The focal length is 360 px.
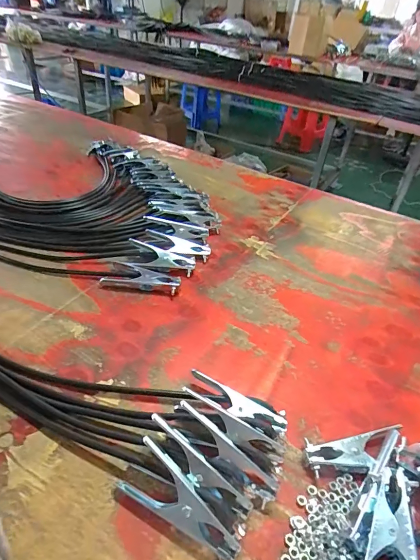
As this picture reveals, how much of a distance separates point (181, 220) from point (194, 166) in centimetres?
43.8

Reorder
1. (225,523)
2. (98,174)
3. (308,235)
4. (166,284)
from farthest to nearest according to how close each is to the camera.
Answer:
1. (98,174)
2. (308,235)
3. (166,284)
4. (225,523)

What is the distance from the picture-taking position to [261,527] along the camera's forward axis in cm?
35.8

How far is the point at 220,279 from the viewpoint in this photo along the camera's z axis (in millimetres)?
691

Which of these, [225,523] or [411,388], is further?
[411,388]

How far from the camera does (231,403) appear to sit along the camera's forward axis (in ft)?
1.47

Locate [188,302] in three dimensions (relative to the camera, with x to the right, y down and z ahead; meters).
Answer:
(-0.038, 0.039, 0.628)

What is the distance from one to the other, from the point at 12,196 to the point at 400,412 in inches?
35.87

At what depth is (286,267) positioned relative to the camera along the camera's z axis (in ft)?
2.42

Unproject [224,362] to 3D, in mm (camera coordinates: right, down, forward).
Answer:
(22, 123, 528)

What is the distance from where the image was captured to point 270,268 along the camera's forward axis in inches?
28.81

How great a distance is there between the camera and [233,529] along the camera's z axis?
331 mm

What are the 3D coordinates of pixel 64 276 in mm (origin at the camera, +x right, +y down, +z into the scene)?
(-264, -6, 650)

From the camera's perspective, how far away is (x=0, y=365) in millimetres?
484

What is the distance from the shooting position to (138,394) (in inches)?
18.37

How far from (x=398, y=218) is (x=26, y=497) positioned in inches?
39.86

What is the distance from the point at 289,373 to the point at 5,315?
1.470ft

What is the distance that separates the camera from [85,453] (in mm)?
403

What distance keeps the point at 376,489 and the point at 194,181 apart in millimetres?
909

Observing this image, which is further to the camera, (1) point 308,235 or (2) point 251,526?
(1) point 308,235

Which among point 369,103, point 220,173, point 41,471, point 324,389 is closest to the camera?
point 41,471

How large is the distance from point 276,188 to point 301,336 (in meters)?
0.61

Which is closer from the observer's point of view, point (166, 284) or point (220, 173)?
point (166, 284)
